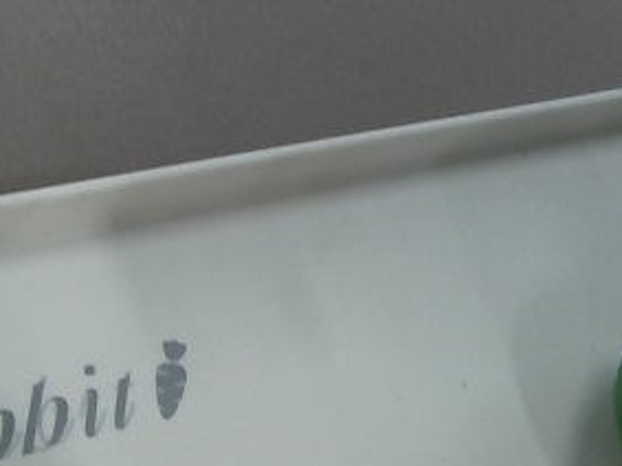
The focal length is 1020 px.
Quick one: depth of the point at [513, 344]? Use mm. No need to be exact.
264 millimeters

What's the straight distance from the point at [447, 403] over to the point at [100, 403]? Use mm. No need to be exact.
85 millimeters

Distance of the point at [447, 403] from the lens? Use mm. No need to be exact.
251 millimeters

